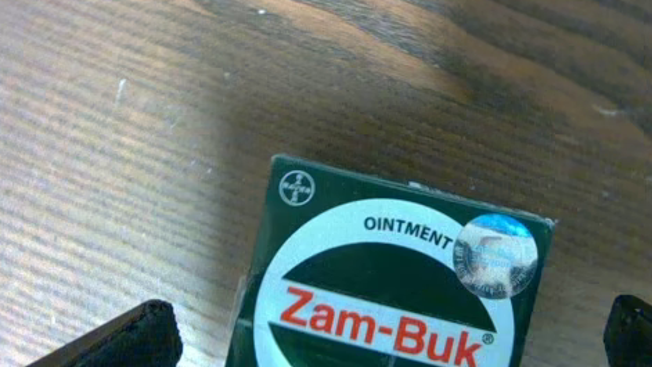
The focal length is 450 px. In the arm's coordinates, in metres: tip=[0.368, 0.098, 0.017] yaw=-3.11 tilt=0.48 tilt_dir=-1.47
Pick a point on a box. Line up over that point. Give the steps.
Box: pixel (392, 294)
Spot straight below the gripper: (377, 316)
Offset right in the image ≈ 0.003 m
Offset up in the image ≈ 0.005 m
Image right, in the arm's axes = (cos(yaw), sin(yaw)) = (cos(-3.11), sin(-3.11)) = (-1.000, -0.032)
Image up, in the arm's axes = (-sin(yaw), cos(yaw)) = (0.032, -1.000)
Move = offset right * image right + offset up * image up = 0.003 * (-1.000, -0.032) + 0.005 * (0.032, -1.000) = (-0.003, -0.005) m
New position = tip + move = (0.368, 0.098) + (-0.003, -0.005) = (0.365, 0.093) m
Distance to move = sqrt((-0.003)^2 + (-0.005)^2) = 0.006 m
Lined up before the move (within 0.02 m)? 0.006 < 0.02, so yes
